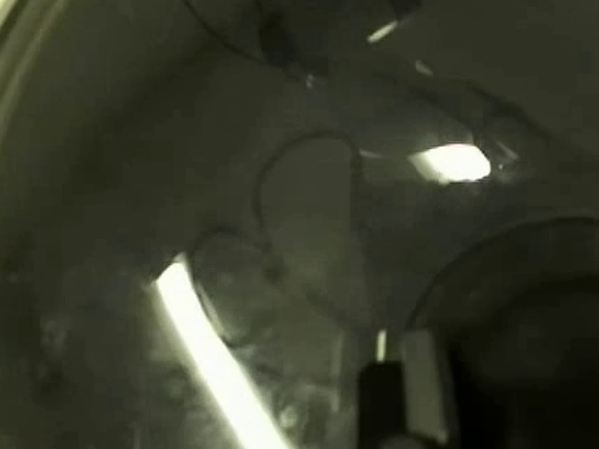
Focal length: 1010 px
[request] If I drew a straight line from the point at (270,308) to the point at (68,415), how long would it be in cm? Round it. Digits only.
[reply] 5
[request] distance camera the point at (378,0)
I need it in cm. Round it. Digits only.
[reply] 20
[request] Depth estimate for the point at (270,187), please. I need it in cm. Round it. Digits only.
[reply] 20
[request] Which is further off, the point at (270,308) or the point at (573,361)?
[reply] point at (270,308)
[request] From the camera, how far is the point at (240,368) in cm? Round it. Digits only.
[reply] 20
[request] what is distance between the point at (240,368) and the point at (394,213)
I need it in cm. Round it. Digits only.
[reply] 4
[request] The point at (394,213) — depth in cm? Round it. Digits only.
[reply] 20
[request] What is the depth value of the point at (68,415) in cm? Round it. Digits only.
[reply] 21
